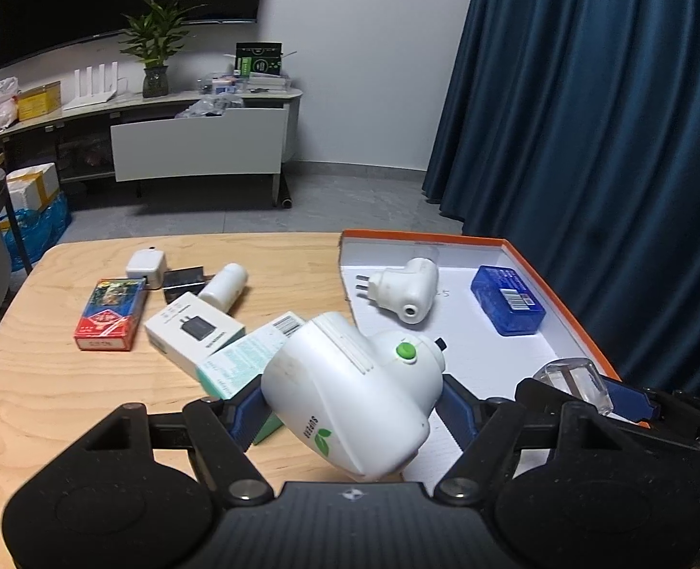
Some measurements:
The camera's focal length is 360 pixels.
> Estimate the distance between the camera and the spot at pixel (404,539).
It's about 4.5 centimetres away.
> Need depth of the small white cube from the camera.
I'd estimate 32.9 centimetres.
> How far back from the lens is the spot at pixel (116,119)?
Estimated at 95.5 centimetres.
